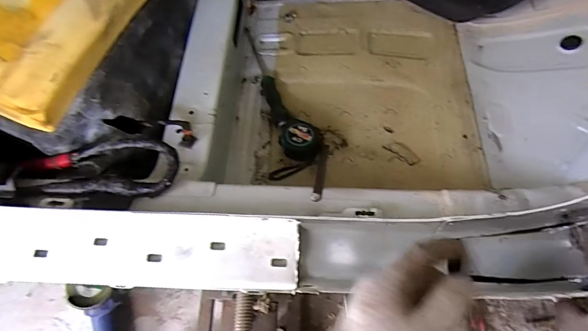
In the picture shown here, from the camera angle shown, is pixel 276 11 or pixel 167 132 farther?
pixel 276 11

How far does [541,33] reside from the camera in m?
0.69

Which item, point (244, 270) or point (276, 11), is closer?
point (244, 270)

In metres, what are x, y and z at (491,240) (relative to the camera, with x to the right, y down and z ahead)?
(0.248, 0.094, 0.470)

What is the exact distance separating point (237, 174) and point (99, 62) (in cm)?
26.3

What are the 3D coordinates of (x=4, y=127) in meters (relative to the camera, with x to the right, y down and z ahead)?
(-0.379, -0.050, 0.490)

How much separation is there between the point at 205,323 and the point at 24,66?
1.508 feet

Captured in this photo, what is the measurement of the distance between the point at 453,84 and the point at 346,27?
24.6 centimetres

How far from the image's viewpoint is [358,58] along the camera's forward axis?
0.73 metres

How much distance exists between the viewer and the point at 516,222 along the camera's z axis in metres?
0.41

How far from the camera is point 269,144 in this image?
0.67m

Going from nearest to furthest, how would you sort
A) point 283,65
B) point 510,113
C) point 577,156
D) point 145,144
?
point 145,144 < point 577,156 < point 510,113 < point 283,65

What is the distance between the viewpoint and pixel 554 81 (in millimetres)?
651

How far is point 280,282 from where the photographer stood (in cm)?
45.0

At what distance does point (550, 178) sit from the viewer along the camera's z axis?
56.3 centimetres

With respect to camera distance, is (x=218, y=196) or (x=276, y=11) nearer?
(x=218, y=196)

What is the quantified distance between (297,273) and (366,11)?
0.58 meters

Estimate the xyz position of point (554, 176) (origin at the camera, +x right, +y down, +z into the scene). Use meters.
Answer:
(0.392, 0.016, 0.563)

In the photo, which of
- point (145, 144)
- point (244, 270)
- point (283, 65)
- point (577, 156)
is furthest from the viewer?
point (283, 65)

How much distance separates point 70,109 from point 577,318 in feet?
2.02

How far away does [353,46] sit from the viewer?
0.75 meters

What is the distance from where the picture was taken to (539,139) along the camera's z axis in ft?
1.98

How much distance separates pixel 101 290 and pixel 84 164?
40.5 centimetres
